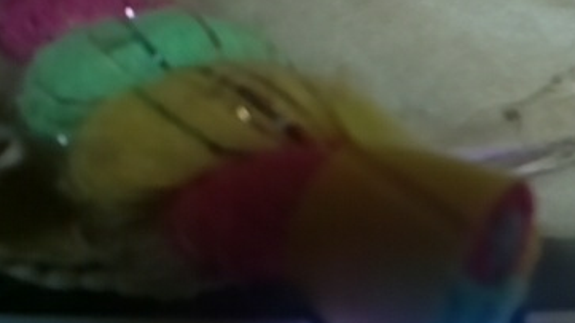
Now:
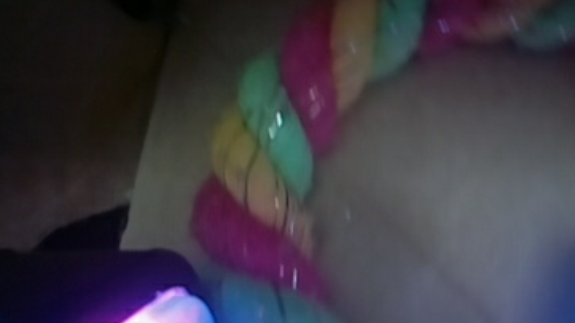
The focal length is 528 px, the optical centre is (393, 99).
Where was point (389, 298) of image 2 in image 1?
out of view
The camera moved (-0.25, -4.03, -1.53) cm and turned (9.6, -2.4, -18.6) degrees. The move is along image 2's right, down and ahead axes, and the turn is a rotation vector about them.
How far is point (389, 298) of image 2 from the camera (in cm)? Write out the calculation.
Match in image 1: out of view, so can't triangulate
Estimated depth ≈ 8.7 cm
